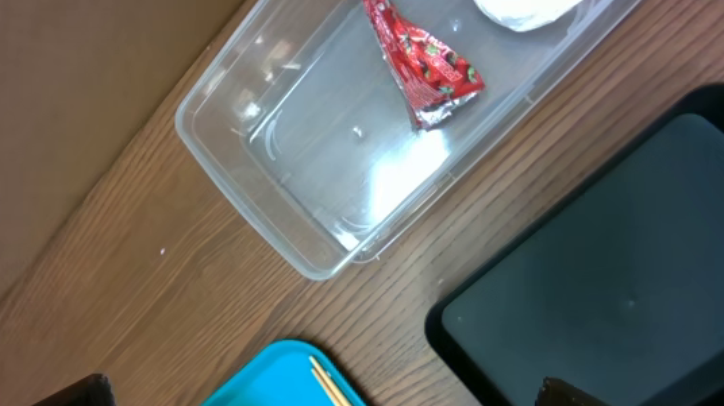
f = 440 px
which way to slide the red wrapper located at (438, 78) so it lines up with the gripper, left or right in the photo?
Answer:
left
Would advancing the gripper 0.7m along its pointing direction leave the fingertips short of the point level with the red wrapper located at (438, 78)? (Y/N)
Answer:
N
